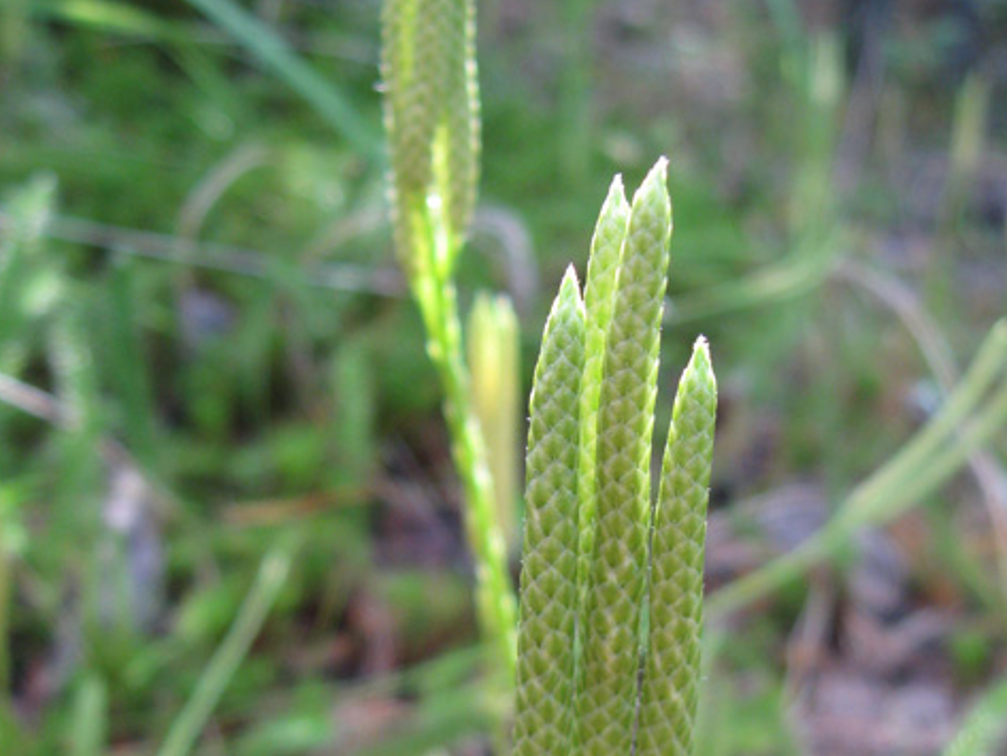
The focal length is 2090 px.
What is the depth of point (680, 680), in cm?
13.4
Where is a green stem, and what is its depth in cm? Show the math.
Position in the image: (469, 450)
Opposite edges: (426, 207), (512, 680)
Span in pixels = √((512 − 426)² + (680 − 207)²) = 481 px
Real span ≈ 4.1 cm
Depth = focal length × real span ÷ span in pixels = 2090 × 4.1 ÷ 481 = 17.8 cm
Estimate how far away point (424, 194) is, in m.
0.171
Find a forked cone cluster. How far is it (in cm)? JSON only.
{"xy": [605, 622], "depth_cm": 13.3}
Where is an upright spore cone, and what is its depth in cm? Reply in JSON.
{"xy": [616, 533], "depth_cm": 13.0}
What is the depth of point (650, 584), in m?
0.132
